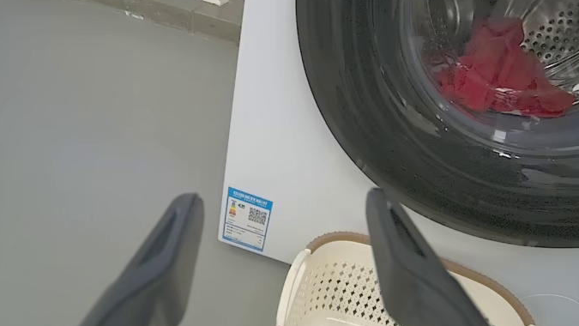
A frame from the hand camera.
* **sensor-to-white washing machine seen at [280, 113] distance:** 47.6 cm
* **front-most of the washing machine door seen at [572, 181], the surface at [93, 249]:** the washing machine door seen at [572, 181]
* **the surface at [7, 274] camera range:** 54.1 cm
